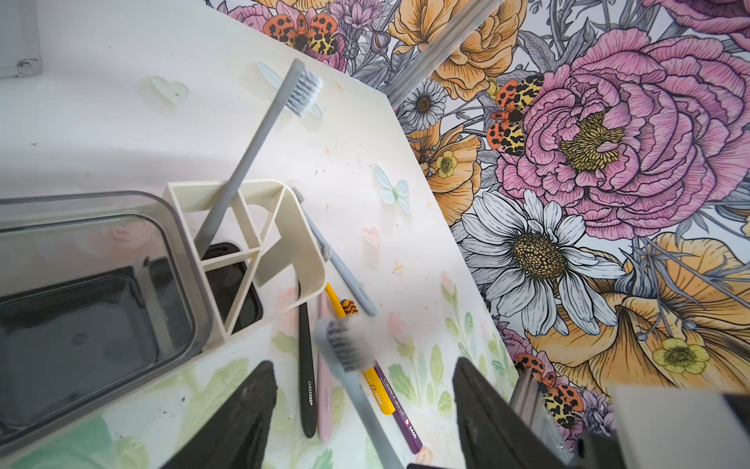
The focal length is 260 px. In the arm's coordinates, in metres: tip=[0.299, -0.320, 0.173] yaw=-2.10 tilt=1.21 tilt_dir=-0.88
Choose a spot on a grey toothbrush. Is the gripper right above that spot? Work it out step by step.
Grey toothbrush: pixel (300, 86)
Spot straight below the gripper: (218, 400)
Gap right in the image ≈ -0.050 m (measured in the arm's xy plane; from this camera angle, the point appears right of the landing spot)
Gap up in the image ≈ 0.107 m
Image right, in the arm's axes = (cos(yaw), sin(yaw)) = (cos(-2.10), sin(-2.10)) = (-0.505, -0.863)
Image up, in the arm's axes = (-sin(yaw), cos(yaw)) = (0.863, -0.505)
Move = gap right * image right + gap up * image up = -0.050 * (-0.505, -0.863) + 0.107 * (0.863, -0.505) = (0.118, -0.011) m
Target = tip + move = (0.299, -0.320) + (0.118, -0.011) = (0.417, -0.331) m
Distance to move = sqrt(0.118^2 + (-0.011)^2) = 0.119 m
Lined up (within 0.02 m)? 0.119 >= 0.02, so no
